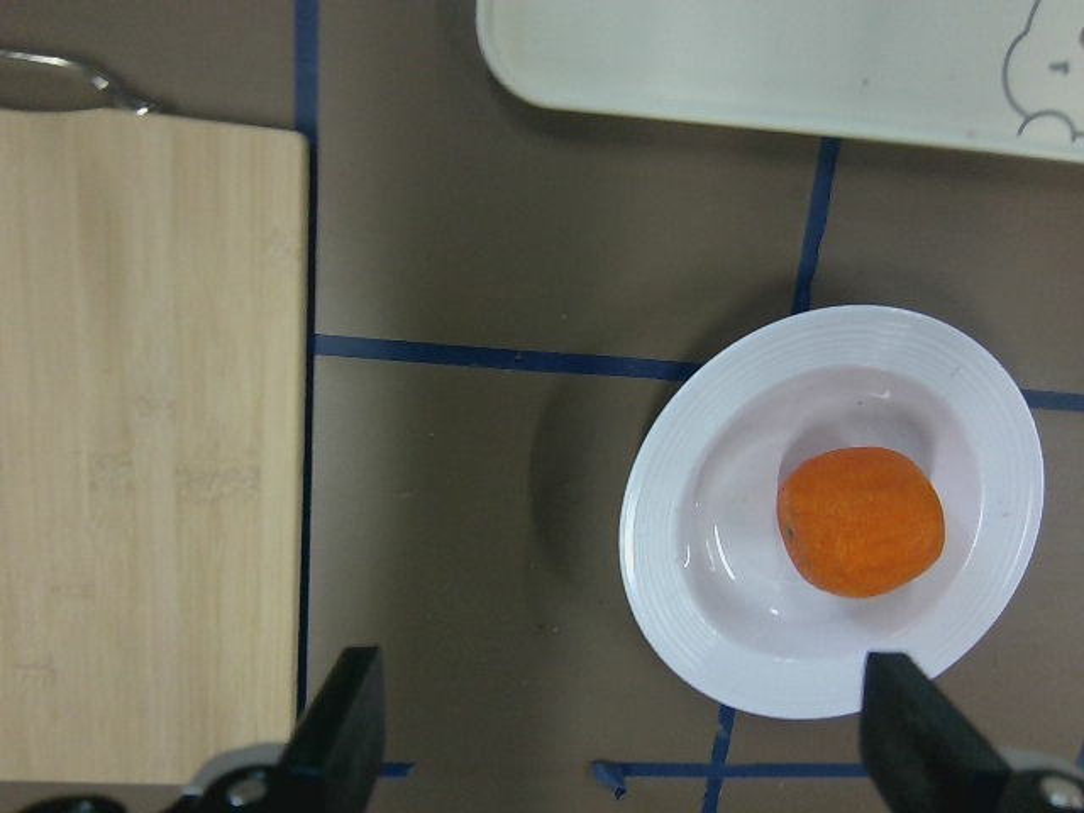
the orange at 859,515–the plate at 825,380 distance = 6.7 centimetres
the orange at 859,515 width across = 7.1 centimetres
